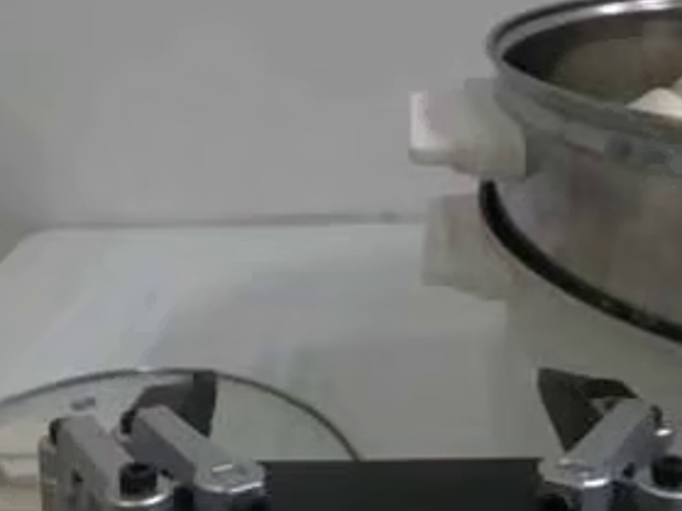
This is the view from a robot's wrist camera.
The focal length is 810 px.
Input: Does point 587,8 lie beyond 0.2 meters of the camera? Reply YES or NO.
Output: YES.
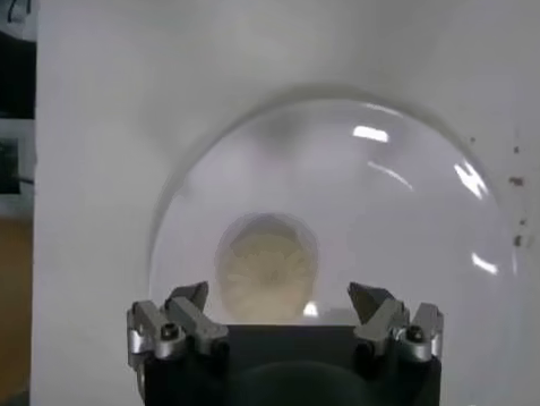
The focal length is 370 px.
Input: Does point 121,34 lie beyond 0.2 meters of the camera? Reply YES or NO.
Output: YES.
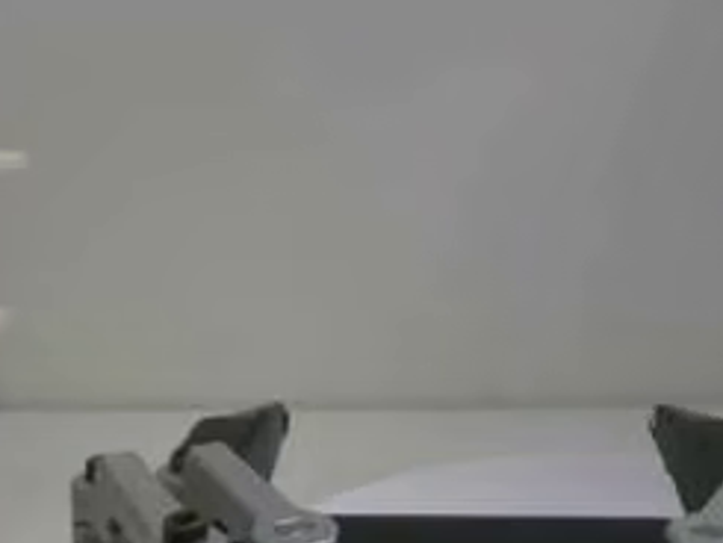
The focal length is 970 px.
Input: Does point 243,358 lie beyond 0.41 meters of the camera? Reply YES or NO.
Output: YES.
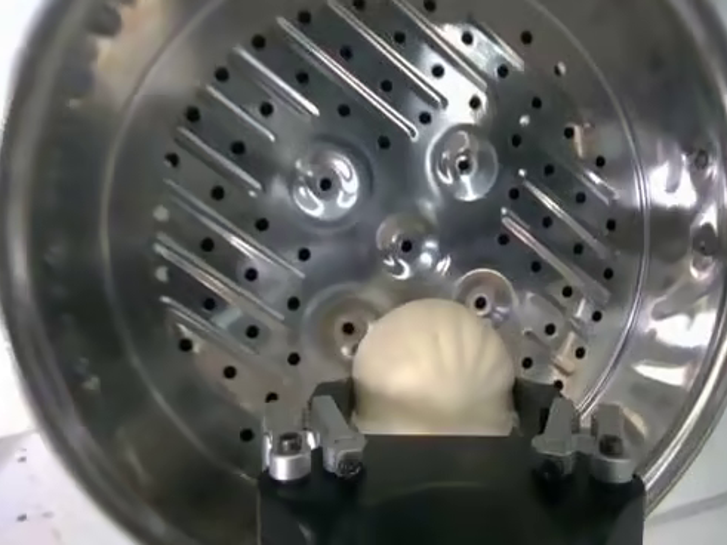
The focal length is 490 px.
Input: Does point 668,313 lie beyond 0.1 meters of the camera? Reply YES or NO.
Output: YES.
